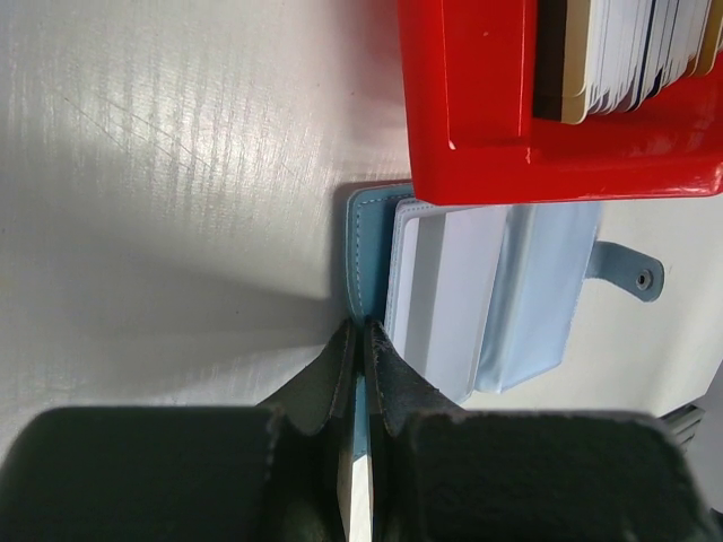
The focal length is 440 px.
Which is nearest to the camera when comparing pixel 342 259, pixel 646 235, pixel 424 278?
pixel 342 259

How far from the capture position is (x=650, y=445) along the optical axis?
0.031 m

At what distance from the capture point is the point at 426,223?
14.2cm

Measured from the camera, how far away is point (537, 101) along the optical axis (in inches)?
3.53

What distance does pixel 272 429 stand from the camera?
3.2cm

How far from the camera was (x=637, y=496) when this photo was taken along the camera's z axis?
0.029 metres

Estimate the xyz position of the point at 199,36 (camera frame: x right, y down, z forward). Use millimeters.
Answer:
(-37, -47, 87)

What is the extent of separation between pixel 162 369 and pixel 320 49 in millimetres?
87

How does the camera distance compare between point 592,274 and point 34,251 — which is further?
point 592,274

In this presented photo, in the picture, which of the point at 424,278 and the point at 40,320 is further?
the point at 424,278

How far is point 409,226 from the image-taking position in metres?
0.138

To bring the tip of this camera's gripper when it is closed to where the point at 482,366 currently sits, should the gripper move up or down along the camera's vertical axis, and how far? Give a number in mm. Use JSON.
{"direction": "down", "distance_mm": 24}

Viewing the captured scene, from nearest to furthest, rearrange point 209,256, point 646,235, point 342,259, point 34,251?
point 34,251, point 209,256, point 342,259, point 646,235

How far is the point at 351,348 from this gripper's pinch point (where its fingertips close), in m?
0.036

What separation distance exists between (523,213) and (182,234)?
125 mm

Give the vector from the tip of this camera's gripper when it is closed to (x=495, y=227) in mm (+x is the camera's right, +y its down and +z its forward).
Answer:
(45, -34, 17)

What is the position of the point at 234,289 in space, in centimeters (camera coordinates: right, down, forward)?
(-3.8, 0.4, 11.3)

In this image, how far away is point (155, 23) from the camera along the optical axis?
0.082 m

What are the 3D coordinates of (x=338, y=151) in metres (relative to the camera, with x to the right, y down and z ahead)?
(-0.011, -0.032, 0.116)

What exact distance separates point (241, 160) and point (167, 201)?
19 mm

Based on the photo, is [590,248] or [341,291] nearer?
[341,291]

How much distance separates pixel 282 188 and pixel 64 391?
70 mm

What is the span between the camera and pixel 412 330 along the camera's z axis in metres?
0.159

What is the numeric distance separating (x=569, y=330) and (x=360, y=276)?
0.147 m

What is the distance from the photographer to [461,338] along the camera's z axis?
179mm

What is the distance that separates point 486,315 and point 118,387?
0.443 ft

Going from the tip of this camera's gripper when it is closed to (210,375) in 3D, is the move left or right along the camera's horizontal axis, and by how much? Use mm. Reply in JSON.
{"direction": "left", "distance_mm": 44}
